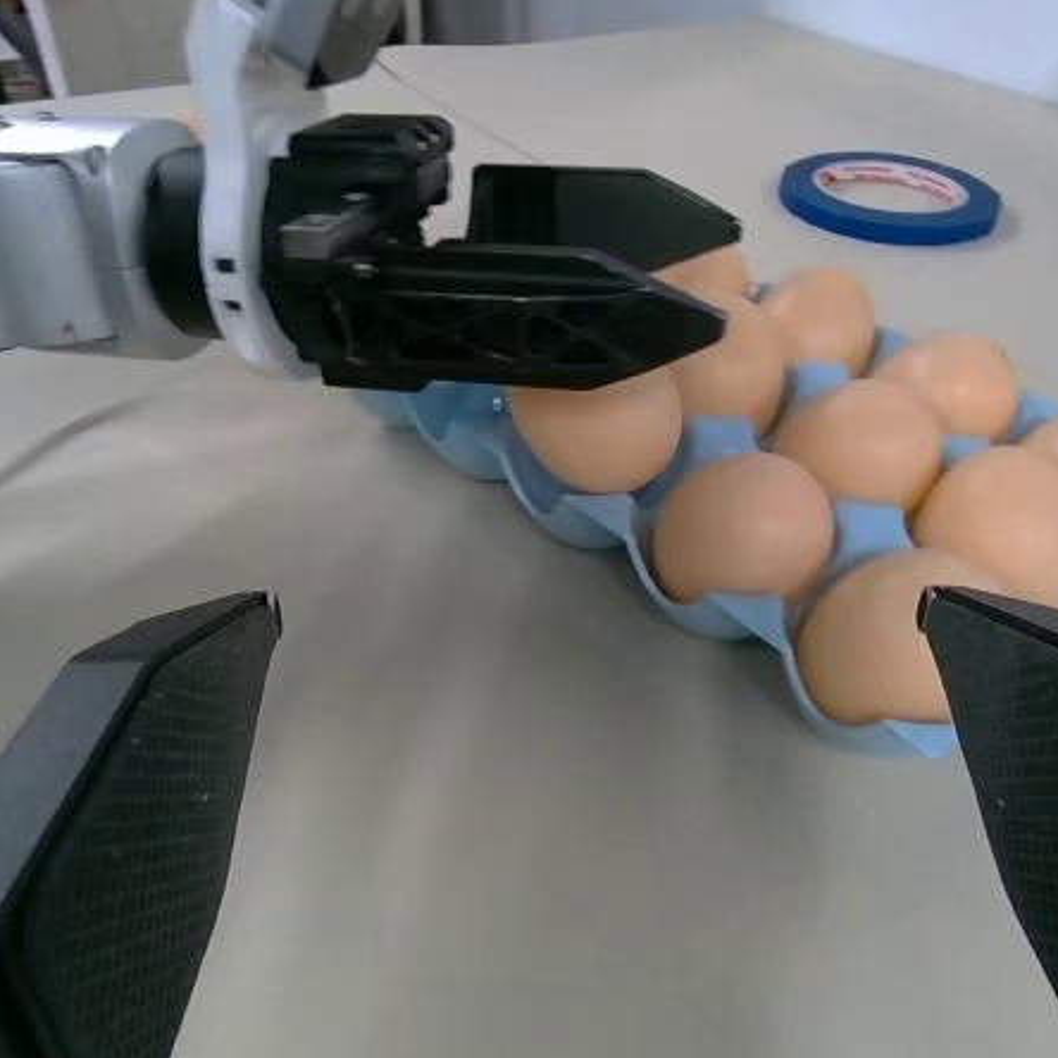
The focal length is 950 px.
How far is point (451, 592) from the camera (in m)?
0.265
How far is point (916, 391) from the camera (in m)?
0.273
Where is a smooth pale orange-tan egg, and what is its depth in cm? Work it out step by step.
Pixel: (747, 525)
Edge pixels: (653, 531), (833, 522)
Span in pixels = √((833 - 653)² + (531 - 522)²) = 180 px
Real span ≈ 4.3 cm
Depth = focal length × real span / span in pixels = 950 × 4.3 / 180 = 22.7 cm
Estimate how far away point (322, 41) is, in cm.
19.7
